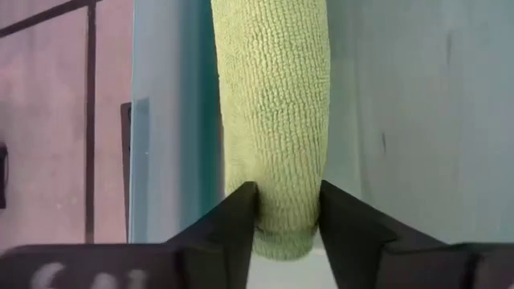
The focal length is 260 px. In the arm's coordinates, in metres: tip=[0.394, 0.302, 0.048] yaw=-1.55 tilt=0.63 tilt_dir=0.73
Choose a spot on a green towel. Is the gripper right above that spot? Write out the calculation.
Green towel: at (270, 31)
Going straight down, the gripper lands at: (283, 192)
Offset right in the picture ~ 0.005 m, ignoring height (the point only appears left of the landing spot because of the viewpoint)
Offset up in the picture ~ 0.058 m
Picture right, in the arm's axes = (cos(yaw), sin(yaw)) = (cos(-1.55), sin(-1.55)) = (0.021, -1.000)
Picture up, in the arm's axes = (-sin(yaw), cos(yaw)) = (1.000, 0.021)
Move = offset right * picture right + offset up * picture up = 0.005 * (0.021, -1.000) + 0.058 * (1.000, 0.021) = (0.058, -0.004) m
New position = tip + move = (0.394, 0.302) + (0.058, -0.004) = (0.452, 0.298) m
Distance to move = sqrt(0.058**2 + (-0.004)**2) = 0.058 m
Lined up (within 0.02 m)? 0.058 >= 0.02, so no
